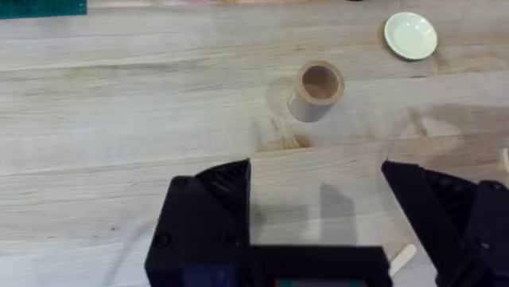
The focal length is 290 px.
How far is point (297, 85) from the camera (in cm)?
34.1
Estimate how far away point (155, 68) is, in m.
0.391
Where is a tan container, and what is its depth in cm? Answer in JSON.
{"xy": [319, 84], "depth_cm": 36.9}
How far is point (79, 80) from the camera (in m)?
0.377
